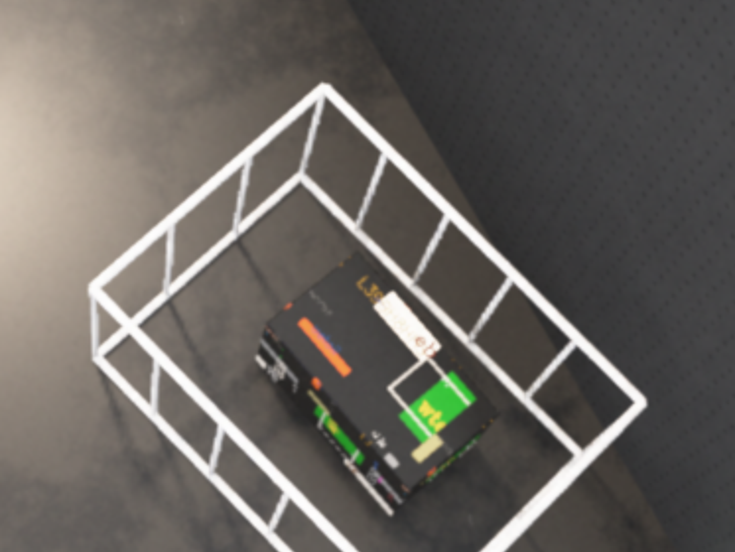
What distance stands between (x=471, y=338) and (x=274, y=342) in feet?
0.43

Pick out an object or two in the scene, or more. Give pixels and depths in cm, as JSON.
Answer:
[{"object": "box", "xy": [373, 381], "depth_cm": 100.7}]

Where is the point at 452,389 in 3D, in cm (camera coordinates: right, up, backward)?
(4.7, -6.3, -101.2)

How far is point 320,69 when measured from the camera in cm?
114.5

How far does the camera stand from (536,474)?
1084 millimetres

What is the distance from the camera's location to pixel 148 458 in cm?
105.7

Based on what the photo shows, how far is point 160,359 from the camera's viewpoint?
36.66 inches

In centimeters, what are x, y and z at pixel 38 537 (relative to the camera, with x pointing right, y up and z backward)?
(-18.6, -14.8, -103.5)

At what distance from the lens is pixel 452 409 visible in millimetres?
1008

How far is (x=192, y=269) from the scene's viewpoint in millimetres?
1089

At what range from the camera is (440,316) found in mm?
1101

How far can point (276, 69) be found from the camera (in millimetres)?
1141
